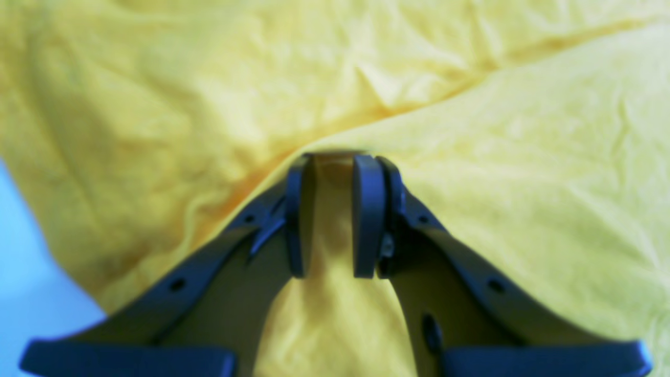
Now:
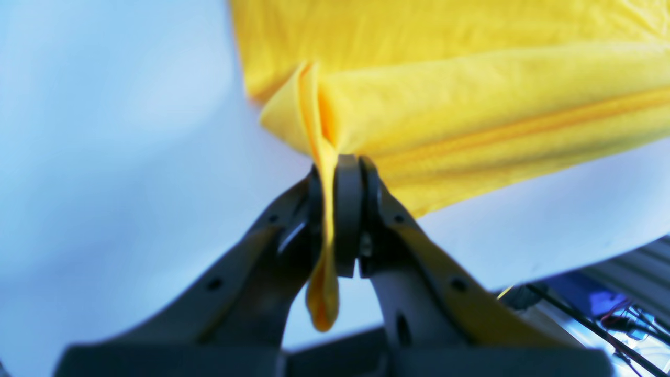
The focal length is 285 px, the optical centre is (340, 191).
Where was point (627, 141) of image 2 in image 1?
out of view
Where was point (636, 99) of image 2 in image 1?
out of view
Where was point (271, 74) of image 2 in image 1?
out of view
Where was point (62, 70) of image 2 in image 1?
out of view
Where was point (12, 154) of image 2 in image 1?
out of view
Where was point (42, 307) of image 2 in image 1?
out of view
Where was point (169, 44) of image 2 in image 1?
out of view
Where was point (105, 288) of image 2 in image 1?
out of view
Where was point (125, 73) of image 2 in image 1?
out of view
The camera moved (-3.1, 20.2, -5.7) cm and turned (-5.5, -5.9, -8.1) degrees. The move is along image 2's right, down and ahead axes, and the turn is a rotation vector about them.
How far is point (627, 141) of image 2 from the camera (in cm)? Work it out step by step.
Match in image 1: out of view, so can't triangulate
Depth by eye: about 18.6 cm
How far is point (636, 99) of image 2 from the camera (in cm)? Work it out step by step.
Match in image 1: out of view, so can't triangulate
Depth by eye: about 17.5 cm
